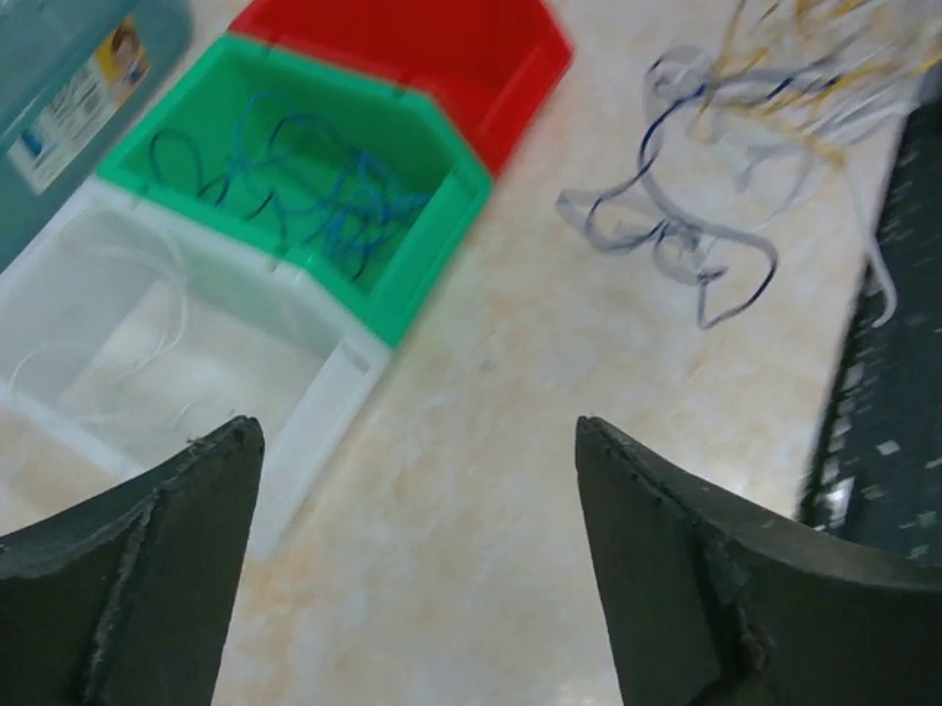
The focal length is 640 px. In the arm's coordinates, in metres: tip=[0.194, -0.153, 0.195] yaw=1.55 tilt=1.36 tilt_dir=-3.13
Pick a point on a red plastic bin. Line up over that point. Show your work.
Red plastic bin: at (477, 52)
Spot straight below the gripper: (475, 565)
Gap right in the picture ≈ 0.017 m
Gap up in the picture ≈ 0.329 m
Picture right, in the arm's axes = (cos(yaw), sin(yaw)) = (cos(1.55), sin(1.55)) = (0.021, 1.000)
Picture up, in the arm's axes = (-sin(yaw), cos(yaw)) = (-1.000, 0.021)
Move = gap right * picture right + gap up * picture up = 0.017 * (0.021, 1.000) + 0.329 * (-1.000, 0.021) = (-0.329, 0.024) m
Goal = tip + move = (0.194, -0.153) + (-0.329, 0.024) = (-0.135, -0.129) m
Distance to move = sqrt((-0.329)^2 + 0.024^2) = 0.330 m
Lined up already (within 0.02 m)? 0.330 >= 0.02, so no
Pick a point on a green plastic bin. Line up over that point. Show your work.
Green plastic bin: at (386, 118)
Spot straight below the gripper: (475, 565)
Gap right in the picture ≈ -0.035 m
Gap up in the picture ≈ 0.226 m
Picture right, in the arm's axes = (cos(yaw), sin(yaw)) = (cos(1.55), sin(1.55)) = (0.021, 1.000)
Picture up, in the arm's axes = (-sin(yaw), cos(yaw)) = (-1.000, 0.021)
Move = gap right * picture right + gap up * picture up = -0.035 * (0.021, 1.000) + 0.226 * (-1.000, 0.021) = (-0.227, -0.030) m
Goal = tip + move = (0.194, -0.153) + (-0.227, -0.030) = (-0.033, -0.183) m
Distance to move = sqrt((-0.227)^2 + (-0.030)^2) = 0.229 m
Lined up already (within 0.02 m)? 0.229 >= 0.02, so no
